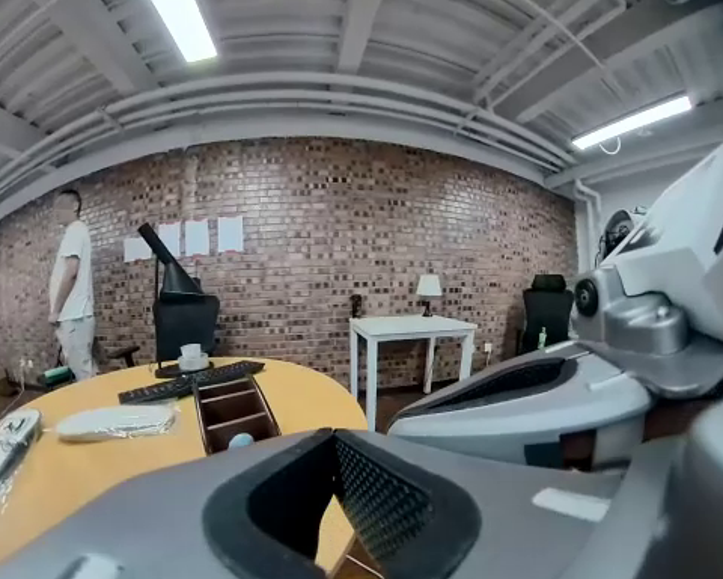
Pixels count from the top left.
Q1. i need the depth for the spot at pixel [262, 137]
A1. That's 176.2cm.

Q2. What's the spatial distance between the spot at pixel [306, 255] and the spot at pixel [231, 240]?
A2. I get 64.4cm.

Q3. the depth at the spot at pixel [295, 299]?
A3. 183.3cm or so.

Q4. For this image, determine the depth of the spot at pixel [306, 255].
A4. Maybe 185.7cm.

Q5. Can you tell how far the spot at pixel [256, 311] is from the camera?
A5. 174.7cm, roughly.

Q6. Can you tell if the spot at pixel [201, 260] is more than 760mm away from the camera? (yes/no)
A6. Yes.

